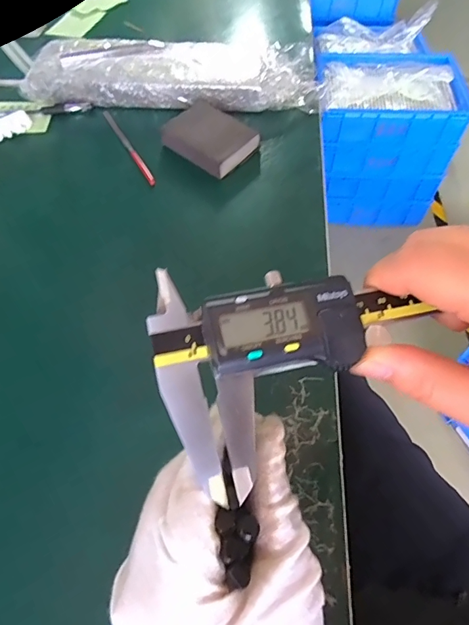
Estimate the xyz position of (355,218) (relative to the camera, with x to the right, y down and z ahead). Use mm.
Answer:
(372, -289, 1325)

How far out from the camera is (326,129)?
43.76 inches

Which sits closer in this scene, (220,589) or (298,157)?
(220,589)

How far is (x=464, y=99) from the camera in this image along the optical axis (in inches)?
43.32

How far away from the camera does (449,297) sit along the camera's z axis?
0.505ft

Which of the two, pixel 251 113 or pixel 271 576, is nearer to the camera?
pixel 271 576

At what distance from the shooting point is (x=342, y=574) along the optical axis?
28.6 cm

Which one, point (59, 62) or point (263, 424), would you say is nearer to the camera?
point (263, 424)

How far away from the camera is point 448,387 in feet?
0.524

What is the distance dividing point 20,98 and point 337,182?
0.906 metres

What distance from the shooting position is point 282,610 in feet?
0.481

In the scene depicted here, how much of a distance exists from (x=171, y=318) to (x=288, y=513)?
85 mm

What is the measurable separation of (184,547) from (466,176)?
1.589 m

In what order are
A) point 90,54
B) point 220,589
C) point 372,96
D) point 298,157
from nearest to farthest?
point 220,589, point 298,157, point 90,54, point 372,96

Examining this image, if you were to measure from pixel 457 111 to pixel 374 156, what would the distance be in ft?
0.717

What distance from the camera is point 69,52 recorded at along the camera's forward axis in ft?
1.834

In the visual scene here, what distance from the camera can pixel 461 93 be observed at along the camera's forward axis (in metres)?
1.111

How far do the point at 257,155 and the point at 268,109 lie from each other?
7.5cm

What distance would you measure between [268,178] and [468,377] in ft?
1.237

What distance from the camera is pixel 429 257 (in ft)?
0.519

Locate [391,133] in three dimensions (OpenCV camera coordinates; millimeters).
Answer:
(415, -472, 1138)

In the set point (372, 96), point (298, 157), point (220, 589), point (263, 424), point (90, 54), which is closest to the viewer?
point (220, 589)

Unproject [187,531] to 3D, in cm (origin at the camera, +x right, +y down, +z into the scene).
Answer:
(-1.5, 7.2, 14.2)
